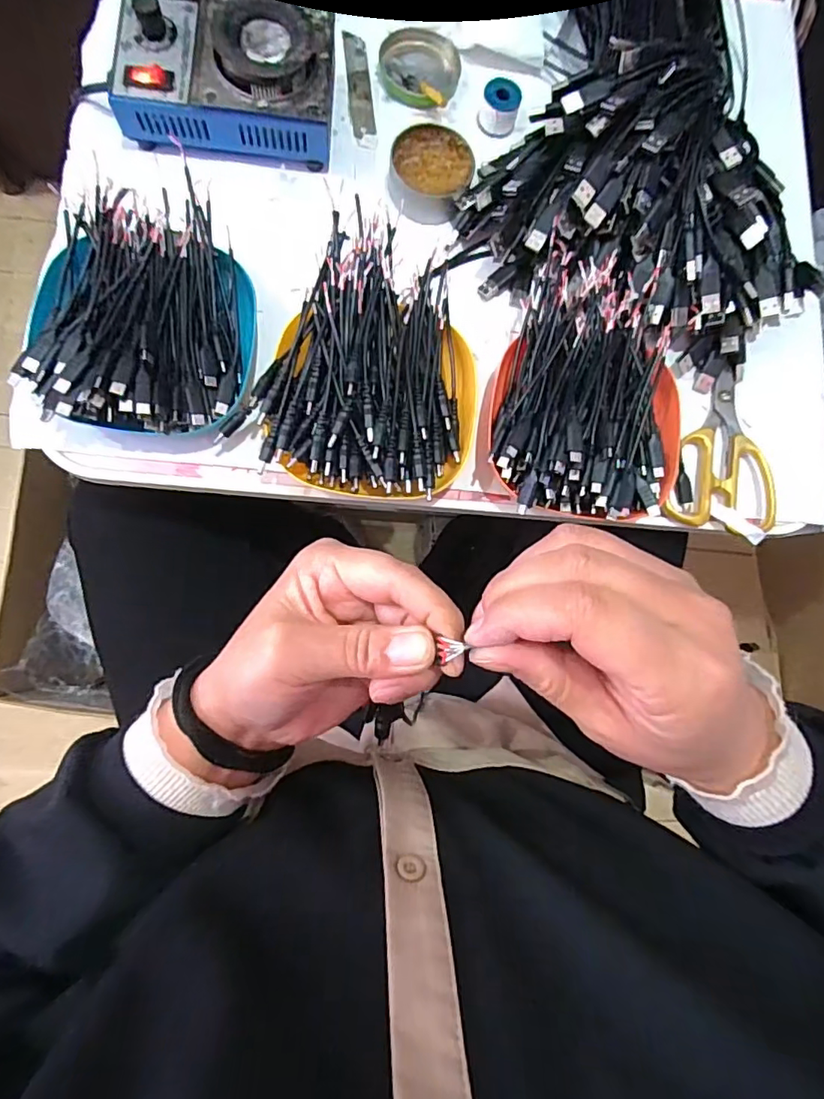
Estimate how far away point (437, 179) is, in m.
0.410
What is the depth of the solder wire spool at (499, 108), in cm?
43.8
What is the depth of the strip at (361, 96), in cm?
44.1
